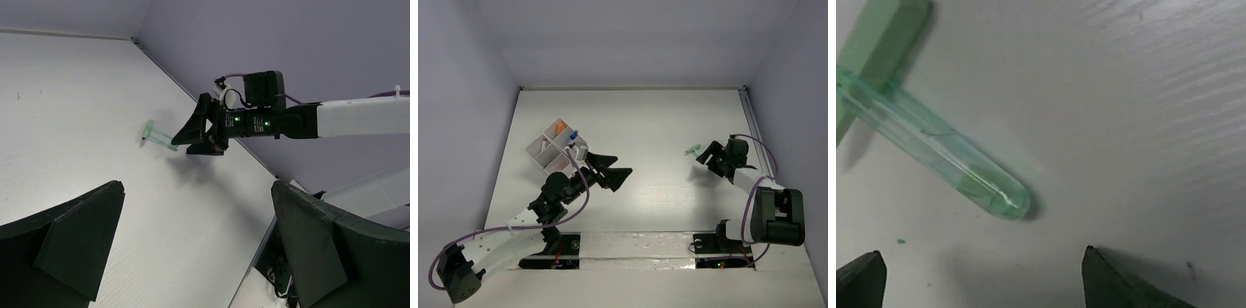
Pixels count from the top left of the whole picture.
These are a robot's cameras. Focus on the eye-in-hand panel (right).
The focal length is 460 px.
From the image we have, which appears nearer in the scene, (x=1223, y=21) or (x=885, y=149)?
(x=1223, y=21)

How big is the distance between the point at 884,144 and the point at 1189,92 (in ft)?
0.38

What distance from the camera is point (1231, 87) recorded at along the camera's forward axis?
0.428 ft

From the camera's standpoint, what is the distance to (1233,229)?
135 millimetres

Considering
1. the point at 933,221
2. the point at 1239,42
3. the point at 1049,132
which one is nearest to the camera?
the point at 1239,42

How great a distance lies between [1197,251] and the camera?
0.14 meters

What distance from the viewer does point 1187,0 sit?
13.2 centimetres

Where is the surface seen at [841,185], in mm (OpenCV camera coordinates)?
(-87, 13, 193)

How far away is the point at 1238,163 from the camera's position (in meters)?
0.13

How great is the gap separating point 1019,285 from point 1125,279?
0.06 metres

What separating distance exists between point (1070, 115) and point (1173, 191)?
0.04 metres

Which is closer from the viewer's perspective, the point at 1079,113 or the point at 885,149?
the point at 1079,113

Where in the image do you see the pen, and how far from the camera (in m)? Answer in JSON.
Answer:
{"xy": [867, 58], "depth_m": 0.161}

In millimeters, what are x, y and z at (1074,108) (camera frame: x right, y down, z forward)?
(10, -14, 148)

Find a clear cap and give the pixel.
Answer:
(930, 145)

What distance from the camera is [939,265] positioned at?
0.586 feet

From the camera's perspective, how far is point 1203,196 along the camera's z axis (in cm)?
13.7

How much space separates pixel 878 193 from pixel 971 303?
0.195ft

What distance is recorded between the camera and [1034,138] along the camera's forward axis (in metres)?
0.15
